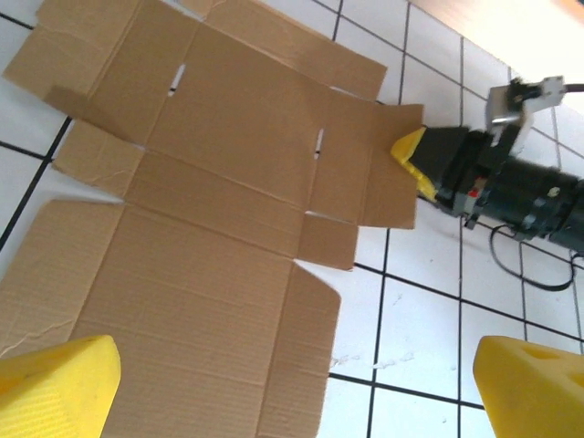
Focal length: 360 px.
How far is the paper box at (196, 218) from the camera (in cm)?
29.0
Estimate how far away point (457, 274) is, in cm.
39.1
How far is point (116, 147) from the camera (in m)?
0.282
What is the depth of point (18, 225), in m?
0.241
